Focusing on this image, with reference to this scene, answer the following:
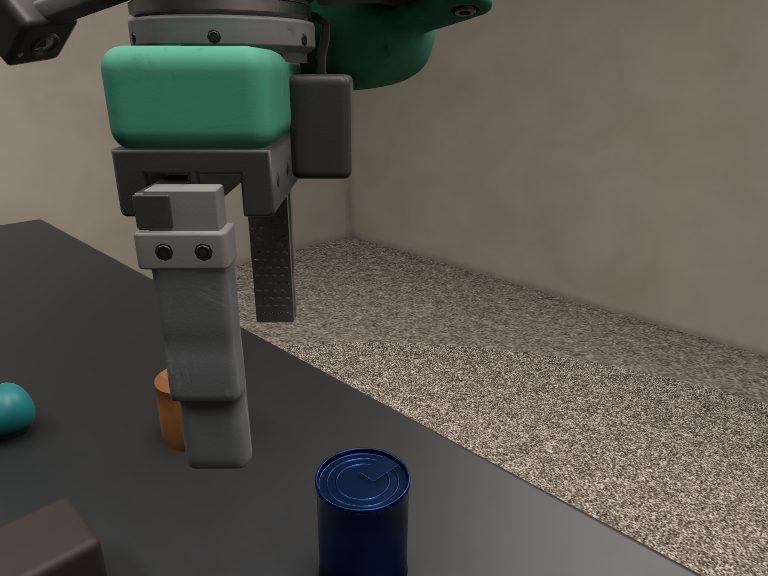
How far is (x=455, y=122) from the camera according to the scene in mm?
3417

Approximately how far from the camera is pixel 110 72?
160 millimetres

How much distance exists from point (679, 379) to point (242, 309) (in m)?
2.07

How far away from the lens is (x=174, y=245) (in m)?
0.16

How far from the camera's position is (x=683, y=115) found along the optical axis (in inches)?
100.72

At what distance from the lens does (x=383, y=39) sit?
0.22 m

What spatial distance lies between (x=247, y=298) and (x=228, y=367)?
305.9 centimetres

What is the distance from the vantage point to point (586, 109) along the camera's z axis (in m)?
2.85

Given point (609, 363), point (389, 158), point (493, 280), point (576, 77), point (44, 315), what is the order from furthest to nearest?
point (389, 158) → point (493, 280) → point (576, 77) → point (609, 363) → point (44, 315)

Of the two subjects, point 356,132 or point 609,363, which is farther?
point 356,132

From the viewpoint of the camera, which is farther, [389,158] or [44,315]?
[389,158]

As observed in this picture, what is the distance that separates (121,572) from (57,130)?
2894 millimetres

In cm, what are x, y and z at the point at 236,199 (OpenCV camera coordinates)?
(-90.7, -54.4, 355.9)

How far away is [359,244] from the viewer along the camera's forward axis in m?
4.13

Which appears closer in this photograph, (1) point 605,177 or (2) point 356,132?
(1) point 605,177

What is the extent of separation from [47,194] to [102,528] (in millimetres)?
2828

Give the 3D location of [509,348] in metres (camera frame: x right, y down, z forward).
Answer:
(0.568, 0.274, 2.621)

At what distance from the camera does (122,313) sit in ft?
2.67

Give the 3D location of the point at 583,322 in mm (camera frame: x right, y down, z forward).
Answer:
(998, 173, 2896)

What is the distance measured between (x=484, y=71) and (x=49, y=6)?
325.0 cm

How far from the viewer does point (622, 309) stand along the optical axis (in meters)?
2.98

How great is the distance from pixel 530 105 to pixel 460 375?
1.55 meters

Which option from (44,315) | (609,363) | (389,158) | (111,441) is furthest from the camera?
(389,158)
